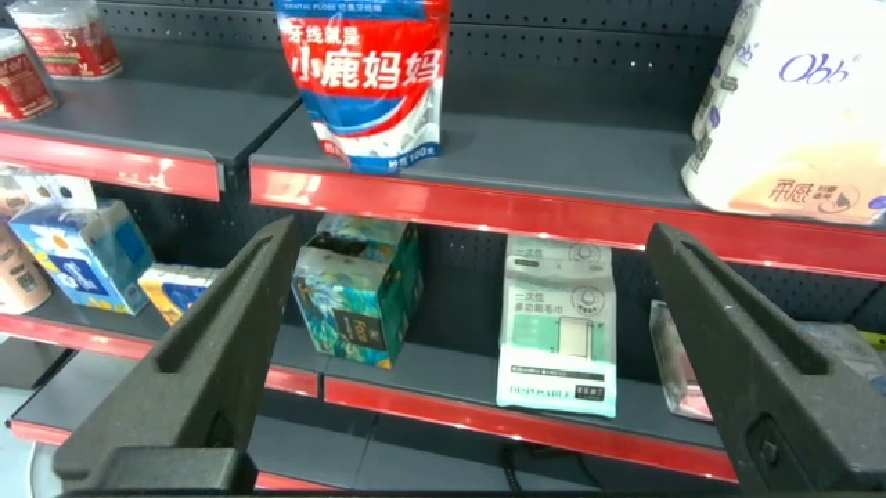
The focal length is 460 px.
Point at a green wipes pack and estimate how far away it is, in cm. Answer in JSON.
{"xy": [558, 313], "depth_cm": 66.5}
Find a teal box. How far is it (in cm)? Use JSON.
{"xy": [87, 244], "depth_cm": 63.1}
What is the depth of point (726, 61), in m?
0.354
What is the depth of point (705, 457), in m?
0.624
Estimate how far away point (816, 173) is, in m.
0.345
